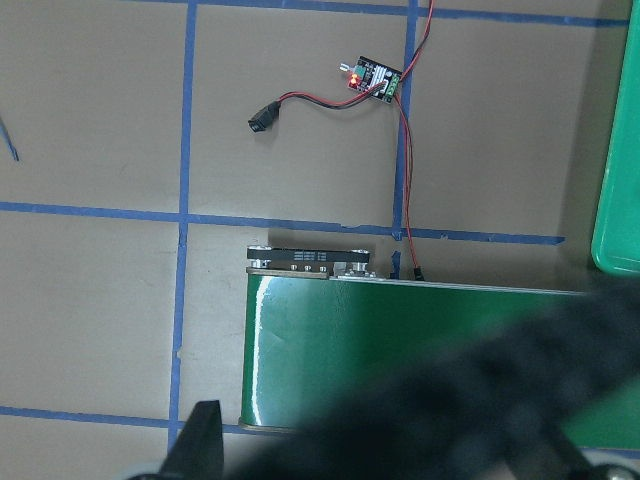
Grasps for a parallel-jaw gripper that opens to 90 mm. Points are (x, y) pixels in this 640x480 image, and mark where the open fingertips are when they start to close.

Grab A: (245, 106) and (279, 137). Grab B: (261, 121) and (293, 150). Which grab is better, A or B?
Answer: A

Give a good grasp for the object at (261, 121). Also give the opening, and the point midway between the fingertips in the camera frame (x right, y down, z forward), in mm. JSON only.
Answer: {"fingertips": [[254, 104], [278, 131]], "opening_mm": 39, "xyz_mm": [-61, -136, 506]}

